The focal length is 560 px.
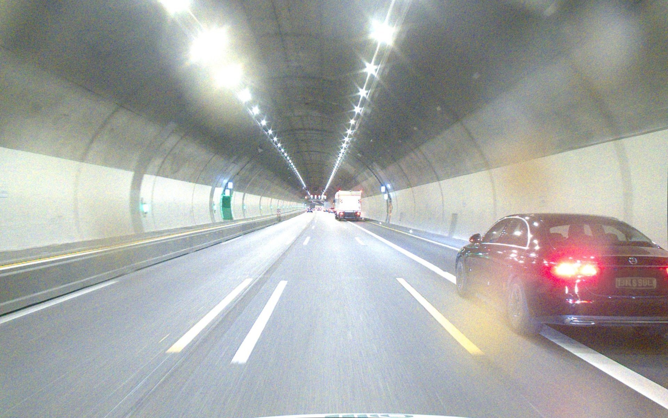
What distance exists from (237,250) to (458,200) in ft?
45.7

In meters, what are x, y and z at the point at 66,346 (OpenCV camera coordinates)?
(-2.87, 1.41, 5.90)

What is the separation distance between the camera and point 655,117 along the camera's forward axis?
11.1 m

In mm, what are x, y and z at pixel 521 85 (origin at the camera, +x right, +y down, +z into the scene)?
(5116, -3230, 15836)

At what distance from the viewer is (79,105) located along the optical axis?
19763 mm

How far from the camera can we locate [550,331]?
604cm

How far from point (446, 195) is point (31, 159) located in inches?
825

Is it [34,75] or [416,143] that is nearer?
[34,75]

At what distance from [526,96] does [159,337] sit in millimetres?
12982

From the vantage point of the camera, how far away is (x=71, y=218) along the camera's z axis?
2172 cm

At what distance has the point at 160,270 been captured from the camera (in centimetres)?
1294

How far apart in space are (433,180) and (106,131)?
62.5ft

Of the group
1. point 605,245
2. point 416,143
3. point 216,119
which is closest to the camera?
point 605,245

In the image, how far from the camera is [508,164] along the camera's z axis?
20388mm

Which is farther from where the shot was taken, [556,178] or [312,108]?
[312,108]

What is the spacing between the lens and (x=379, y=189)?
211ft

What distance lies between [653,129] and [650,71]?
1334 mm

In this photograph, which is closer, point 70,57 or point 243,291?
point 243,291

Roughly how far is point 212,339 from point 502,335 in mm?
3505

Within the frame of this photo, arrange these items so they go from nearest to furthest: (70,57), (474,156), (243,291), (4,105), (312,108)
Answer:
(243,291) → (4,105) → (70,57) → (474,156) → (312,108)

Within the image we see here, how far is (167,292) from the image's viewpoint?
385 inches

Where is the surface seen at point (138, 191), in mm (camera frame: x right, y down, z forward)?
(-10625, -713, 29792)

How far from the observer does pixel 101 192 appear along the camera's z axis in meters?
24.8
